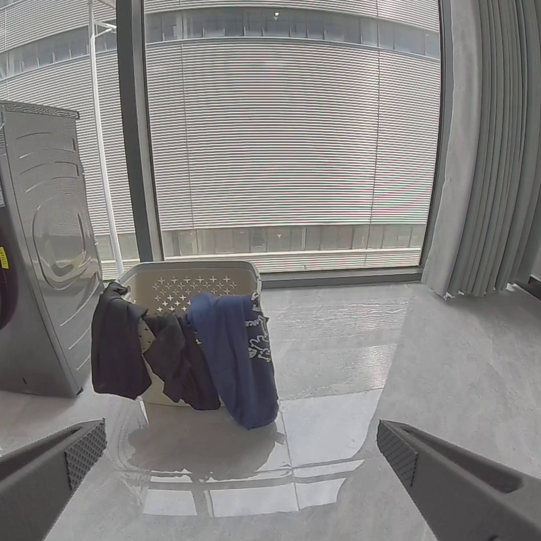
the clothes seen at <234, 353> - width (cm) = 14.8
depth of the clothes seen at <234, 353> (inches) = 24.8
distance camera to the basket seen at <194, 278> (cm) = 88.3
